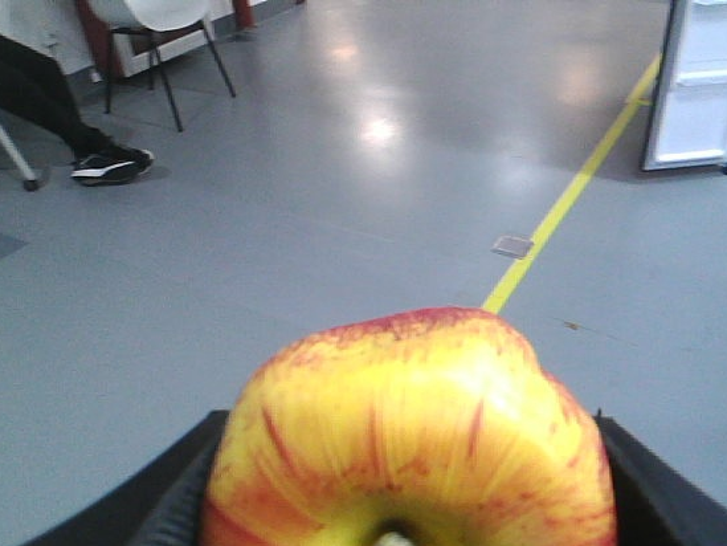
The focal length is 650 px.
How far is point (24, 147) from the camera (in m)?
3.051
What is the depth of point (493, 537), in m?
0.093
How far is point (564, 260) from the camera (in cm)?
219.3
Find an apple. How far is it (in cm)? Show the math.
Pixel: (411, 484)
Edge pixels: (212, 471), (608, 471)
Size in the image = 608 - 212 = 396 px
Real size ≈ 5.8 cm
Distance from the camera = focal length · real size / size in the image = 650 · 5.8 / 396 = 9.5 cm
